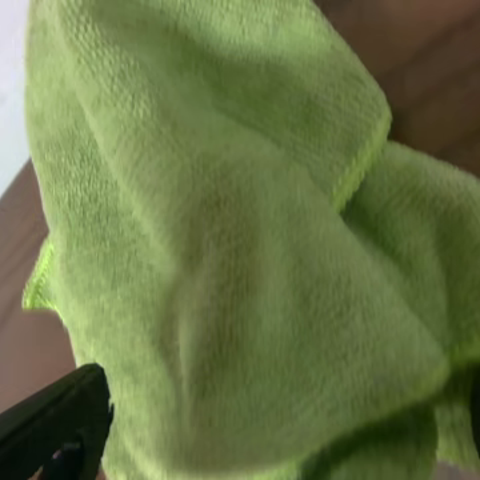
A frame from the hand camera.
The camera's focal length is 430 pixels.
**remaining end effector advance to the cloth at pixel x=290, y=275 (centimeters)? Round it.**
roughly 1 cm

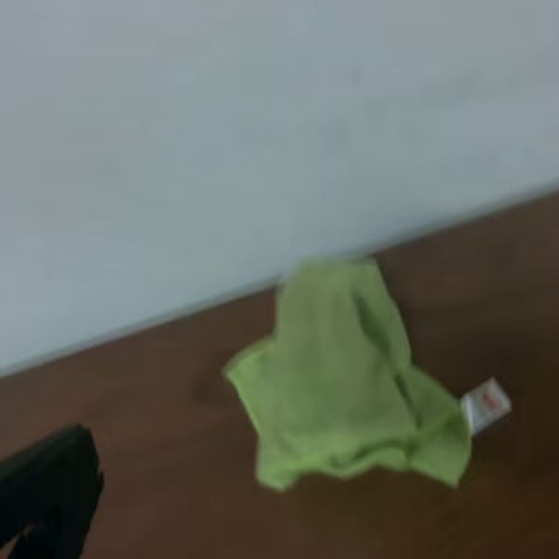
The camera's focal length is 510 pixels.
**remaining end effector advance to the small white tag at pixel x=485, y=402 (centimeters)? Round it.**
roughly 20 cm

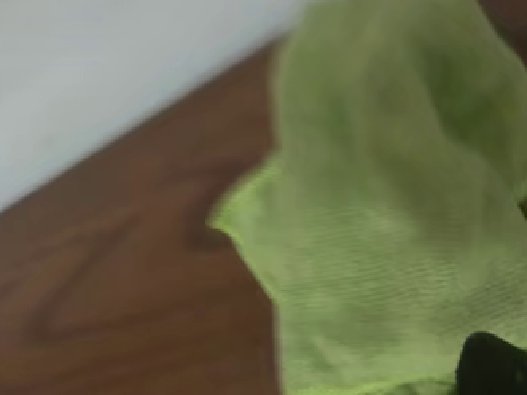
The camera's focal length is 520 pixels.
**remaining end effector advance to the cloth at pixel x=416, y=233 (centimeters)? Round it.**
roughly 8 cm

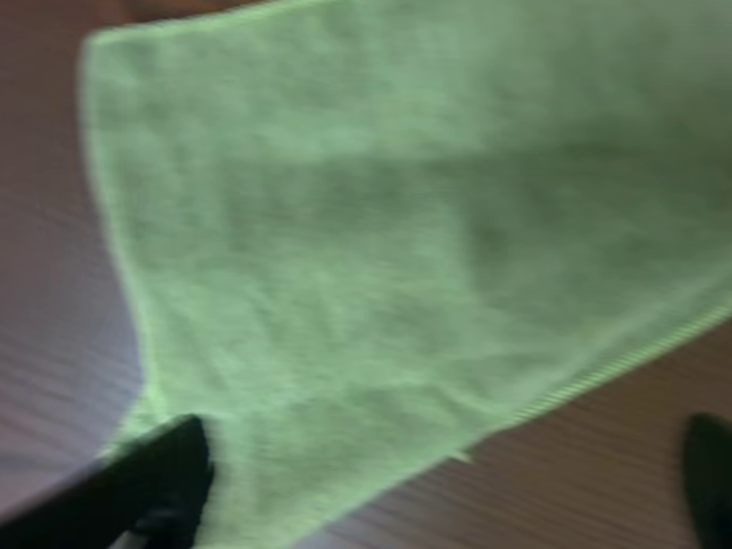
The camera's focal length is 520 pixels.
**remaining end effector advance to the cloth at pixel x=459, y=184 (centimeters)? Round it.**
roughly 12 cm

